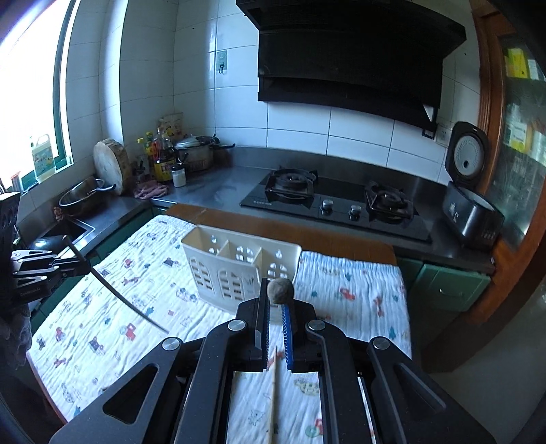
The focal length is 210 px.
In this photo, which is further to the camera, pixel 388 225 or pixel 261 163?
pixel 261 163

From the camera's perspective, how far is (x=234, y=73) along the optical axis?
89.3cm

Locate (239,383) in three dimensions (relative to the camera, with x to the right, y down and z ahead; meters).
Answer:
(-0.051, 0.231, 0.260)

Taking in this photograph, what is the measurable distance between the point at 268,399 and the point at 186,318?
0.21 metres

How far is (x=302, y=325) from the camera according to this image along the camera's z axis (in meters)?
0.08

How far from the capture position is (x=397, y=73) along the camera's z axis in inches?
23.58

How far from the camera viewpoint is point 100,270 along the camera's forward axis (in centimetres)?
42.3

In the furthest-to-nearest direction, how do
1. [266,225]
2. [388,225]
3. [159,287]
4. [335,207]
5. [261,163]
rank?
1. [261,163]
2. [335,207]
3. [388,225]
4. [266,225]
5. [159,287]

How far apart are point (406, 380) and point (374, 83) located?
1026 millimetres

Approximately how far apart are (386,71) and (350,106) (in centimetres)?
25.9

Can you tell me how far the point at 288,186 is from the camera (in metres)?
0.86

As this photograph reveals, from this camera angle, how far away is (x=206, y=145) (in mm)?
1013

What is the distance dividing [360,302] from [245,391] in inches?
11.35

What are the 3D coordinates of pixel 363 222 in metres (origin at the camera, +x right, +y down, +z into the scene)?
(0.329, -0.038, 0.706)

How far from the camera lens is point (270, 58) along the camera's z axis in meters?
0.73

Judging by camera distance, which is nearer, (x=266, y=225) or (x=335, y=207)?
(x=266, y=225)

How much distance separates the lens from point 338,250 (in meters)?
0.55

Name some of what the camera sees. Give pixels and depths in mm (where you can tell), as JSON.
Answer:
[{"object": "sink", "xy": [65, 229]}, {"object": "pot", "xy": [195, 154], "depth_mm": 1006}, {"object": "wooden chopstick", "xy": [273, 393], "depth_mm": 247}, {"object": "knife", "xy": [118, 294]}, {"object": "white plastic utensil holder", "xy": [225, 277], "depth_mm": 321}]
